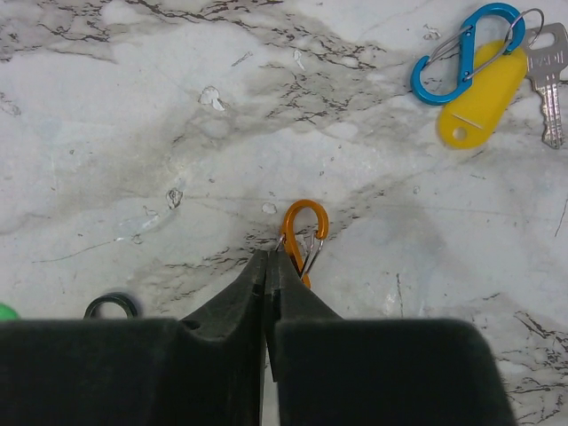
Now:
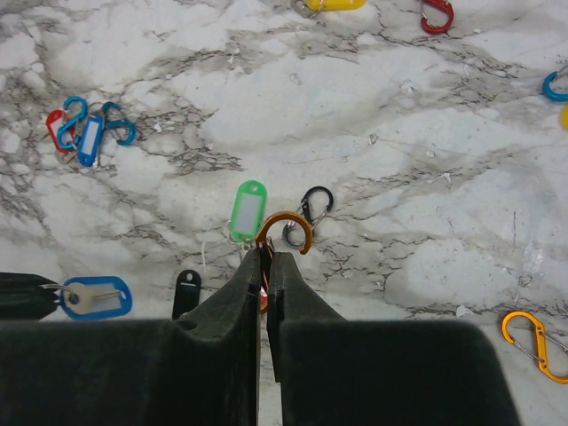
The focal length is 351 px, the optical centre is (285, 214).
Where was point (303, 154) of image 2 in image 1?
[65, 243]
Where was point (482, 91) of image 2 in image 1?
[328, 96]
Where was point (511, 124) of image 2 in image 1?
[377, 145]
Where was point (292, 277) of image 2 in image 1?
on the gripper
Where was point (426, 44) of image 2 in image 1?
[226, 17]
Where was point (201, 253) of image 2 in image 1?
out of view
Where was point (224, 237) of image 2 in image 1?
out of view
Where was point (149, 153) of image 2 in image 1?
out of view
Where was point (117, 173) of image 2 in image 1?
out of view
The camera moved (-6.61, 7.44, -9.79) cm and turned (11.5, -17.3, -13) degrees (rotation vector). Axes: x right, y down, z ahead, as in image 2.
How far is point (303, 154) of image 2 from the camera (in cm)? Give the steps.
In image 1: (65, 243)
Lens distortion: small
With the camera's turn undone = (65, 243) rotated by (-11.5, 17.3, 13) degrees = (181, 273)
Disparity in x = 181 − 303 = -122 px
Pixels from centre = 181 − 285 = -104 px
Depth = (focal length × move right − pixels from centre × move ahead) ÷ disparity = (351 × (-6.61) − (-104) × (-9.79)) ÷ (-122) = (-2320.11 − 1018.16) ÷ (-122) = -3338.27 ÷ (-122) = 27.4 cm
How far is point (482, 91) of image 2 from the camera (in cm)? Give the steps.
In image 1: (328, 96)
Lens distortion: small
With the camera's turn undone = (328, 96) rotated by (-11.5, 17.3, 13) degrees = (458, 188)
Disparity in y = 188 − 91 = 97 px
Pixels from centre = 188 − 214 = -26 px
Depth = (focal length × move down − pixels from centre × move ahead) ÷ disparity = (351 × 7.44 − (-26) × (-9.79)) ÷ 97 = (2611.44 − 254.54) ÷ 97 = 2356.9 ÷ 97 = 24.3 cm
